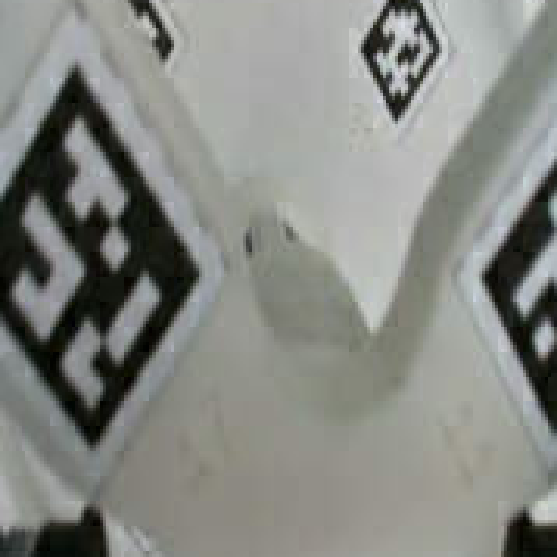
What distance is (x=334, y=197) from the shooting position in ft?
0.577

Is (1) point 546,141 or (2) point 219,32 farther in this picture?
(2) point 219,32

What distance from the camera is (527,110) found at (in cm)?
6.5

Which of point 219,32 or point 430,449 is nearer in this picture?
point 430,449

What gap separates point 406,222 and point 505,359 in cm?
11.3

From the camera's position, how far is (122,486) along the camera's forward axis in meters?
0.062

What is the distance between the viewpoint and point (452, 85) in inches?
6.78

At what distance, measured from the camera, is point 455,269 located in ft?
0.220

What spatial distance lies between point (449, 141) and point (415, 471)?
125 mm

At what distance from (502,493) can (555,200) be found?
0.025 meters

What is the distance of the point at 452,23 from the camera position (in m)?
0.168

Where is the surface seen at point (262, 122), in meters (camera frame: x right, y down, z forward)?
(-0.005, -0.030, 0.169)

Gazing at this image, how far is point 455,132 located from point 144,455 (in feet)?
0.477

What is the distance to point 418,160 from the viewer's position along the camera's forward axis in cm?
17.6

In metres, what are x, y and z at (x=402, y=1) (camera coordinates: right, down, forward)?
(0.042, -0.052, 0.166)

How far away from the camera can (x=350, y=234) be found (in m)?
0.179

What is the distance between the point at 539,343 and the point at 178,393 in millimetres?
50

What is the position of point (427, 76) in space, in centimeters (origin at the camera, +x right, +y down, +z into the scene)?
(5.2, -3.9, 17.1)

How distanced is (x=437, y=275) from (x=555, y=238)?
1.6 cm

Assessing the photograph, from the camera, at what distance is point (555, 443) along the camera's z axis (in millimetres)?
73

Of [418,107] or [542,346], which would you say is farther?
[418,107]
